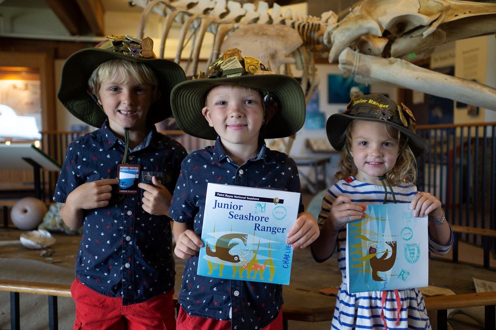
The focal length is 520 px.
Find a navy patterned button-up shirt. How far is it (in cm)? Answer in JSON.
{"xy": [123, 222], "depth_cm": 132.2}
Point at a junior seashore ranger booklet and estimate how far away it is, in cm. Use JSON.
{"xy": [248, 233], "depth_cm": 115.8}
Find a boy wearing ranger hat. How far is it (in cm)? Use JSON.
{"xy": [121, 184], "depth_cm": 132.4}
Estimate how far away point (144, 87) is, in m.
1.353
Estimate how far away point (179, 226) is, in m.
1.225
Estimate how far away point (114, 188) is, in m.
1.330
